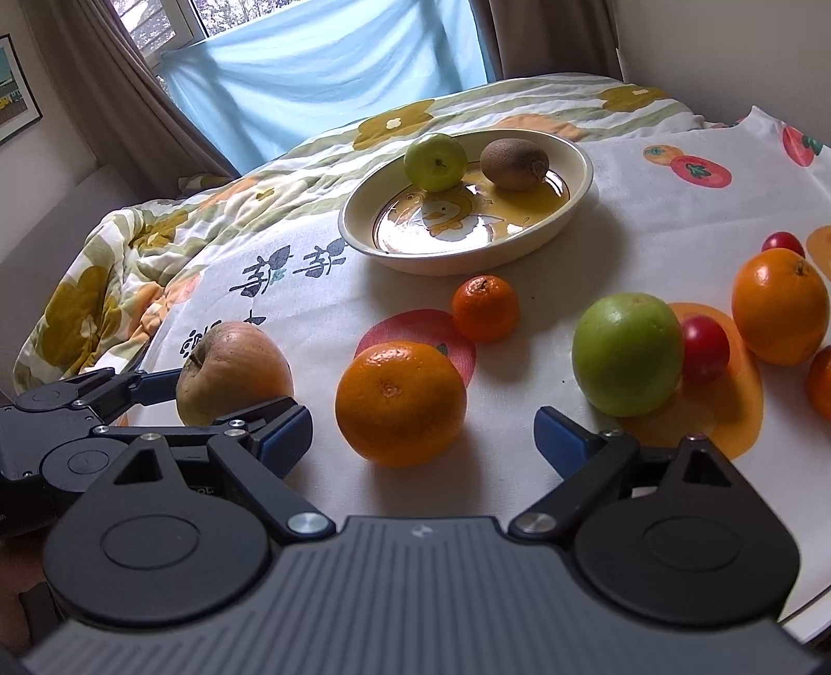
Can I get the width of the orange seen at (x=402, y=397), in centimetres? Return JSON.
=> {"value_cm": 5.7}
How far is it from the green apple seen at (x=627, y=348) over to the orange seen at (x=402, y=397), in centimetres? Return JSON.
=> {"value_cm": 9.3}
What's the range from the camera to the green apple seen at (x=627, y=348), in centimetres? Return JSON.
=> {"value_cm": 13.9}
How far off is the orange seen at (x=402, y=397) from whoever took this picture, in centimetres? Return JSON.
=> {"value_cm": 15.5}
